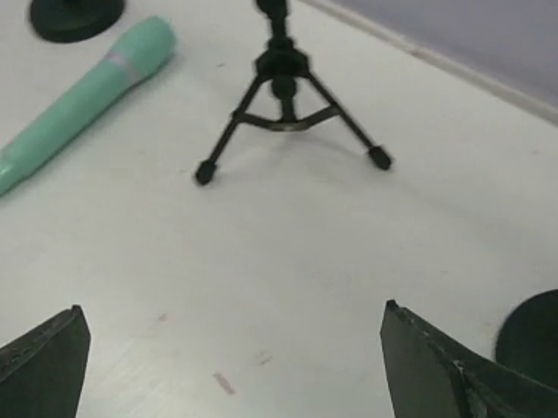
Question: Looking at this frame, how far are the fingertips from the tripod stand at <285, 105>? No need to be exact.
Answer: 36 centimeters

